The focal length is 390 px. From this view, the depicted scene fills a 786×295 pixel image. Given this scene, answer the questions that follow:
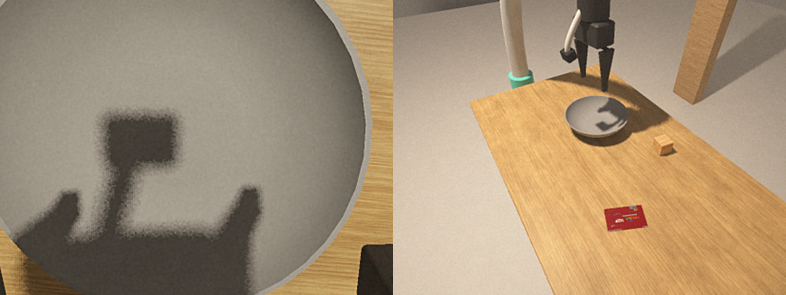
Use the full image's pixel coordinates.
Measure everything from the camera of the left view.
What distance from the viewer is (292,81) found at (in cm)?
19.7

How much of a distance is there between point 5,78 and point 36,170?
0.05 meters

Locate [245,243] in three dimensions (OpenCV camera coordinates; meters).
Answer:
(0.028, 0.054, 0.221)

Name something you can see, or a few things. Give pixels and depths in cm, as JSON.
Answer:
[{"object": "bowl", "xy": [166, 118], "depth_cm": 21.9}]

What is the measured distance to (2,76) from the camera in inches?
7.52

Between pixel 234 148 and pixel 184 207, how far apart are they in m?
0.05

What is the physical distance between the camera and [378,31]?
198 millimetres

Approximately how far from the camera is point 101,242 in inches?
8.91

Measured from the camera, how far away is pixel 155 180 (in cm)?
23.1

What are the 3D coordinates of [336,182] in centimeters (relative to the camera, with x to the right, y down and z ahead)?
(7.0, 1.8, 19.2)

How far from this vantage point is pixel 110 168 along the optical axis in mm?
231

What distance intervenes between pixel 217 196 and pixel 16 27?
13.3 cm

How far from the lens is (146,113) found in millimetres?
219

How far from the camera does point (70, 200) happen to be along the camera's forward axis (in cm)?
22.5
